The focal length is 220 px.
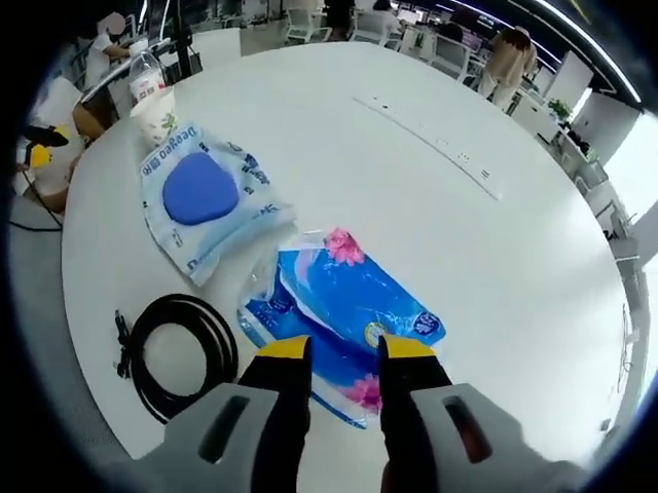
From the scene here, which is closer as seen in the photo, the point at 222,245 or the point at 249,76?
the point at 222,245

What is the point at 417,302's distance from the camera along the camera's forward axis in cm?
15.7

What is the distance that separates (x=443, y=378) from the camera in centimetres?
6.3

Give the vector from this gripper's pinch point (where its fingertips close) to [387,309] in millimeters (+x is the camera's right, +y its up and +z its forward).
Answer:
(23, 6, 20)

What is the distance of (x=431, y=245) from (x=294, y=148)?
18.2cm

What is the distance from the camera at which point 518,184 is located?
0.932 ft

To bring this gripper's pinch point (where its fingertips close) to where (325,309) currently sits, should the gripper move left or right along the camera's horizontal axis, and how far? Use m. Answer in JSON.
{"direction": "left", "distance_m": 0.020}

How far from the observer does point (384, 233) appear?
193 millimetres

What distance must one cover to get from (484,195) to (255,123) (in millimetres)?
327

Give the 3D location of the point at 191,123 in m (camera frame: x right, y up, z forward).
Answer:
(-0.188, 0.150, 0.202)

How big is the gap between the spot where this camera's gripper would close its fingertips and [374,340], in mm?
15

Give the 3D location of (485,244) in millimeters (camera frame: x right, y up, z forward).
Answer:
(165, -5, 205)

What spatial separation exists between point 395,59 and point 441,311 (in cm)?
80.1

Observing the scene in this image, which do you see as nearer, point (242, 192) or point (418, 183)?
point (242, 192)

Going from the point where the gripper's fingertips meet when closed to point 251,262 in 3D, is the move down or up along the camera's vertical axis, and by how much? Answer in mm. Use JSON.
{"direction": "up", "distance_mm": 38}

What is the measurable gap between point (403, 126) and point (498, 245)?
21.6 centimetres

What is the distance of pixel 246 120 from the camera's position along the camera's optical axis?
254 millimetres

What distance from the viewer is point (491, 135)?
0.357 metres

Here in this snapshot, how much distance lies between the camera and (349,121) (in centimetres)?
27.4

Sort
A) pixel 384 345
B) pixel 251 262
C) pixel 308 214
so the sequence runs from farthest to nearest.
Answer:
pixel 308 214, pixel 251 262, pixel 384 345

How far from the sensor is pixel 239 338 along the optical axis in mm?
136

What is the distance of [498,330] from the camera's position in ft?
0.526

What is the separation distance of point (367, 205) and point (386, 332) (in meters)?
0.118

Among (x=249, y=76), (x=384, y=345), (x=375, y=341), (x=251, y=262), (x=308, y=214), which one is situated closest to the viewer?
(x=384, y=345)

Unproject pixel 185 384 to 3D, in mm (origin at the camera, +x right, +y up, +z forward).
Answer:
(-117, -111, 108)

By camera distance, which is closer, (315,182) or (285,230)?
(285,230)

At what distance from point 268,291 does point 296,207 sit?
0.279 ft
